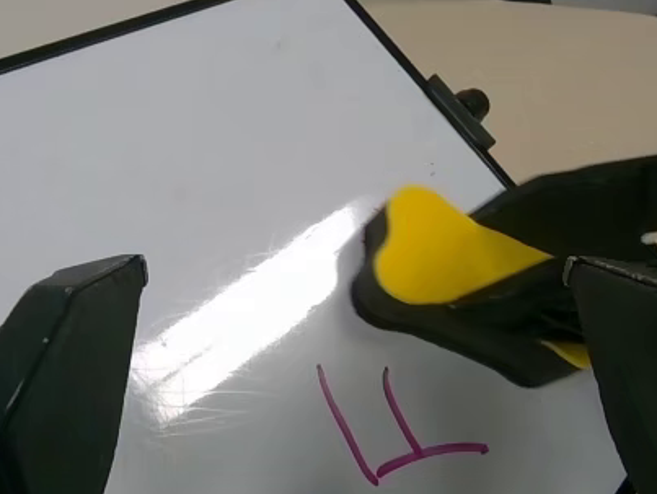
Q1. Compute the norm of the vector from the spot at column 207, row 343 to the spot at column 281, row 336. (in centimetres)
A1. roughly 2.0 cm

Q2. how far away is the spot at column 555, row 480 from the camera in this shot
(in centimetres)
A2. roughly 18.5 cm

Q3. Please tell me the depth of the spot at column 207, row 343 as seen from the camera. (in centimetres)
A3. roughly 16.7 cm

Q4. Report the depth value at the spot at column 106, row 141. (in centimetres)
A4. roughly 18.2 cm

Q5. Distance of the spot at column 607, row 202 from the lens (centimetres)?
A5. roughly 17.3 cm

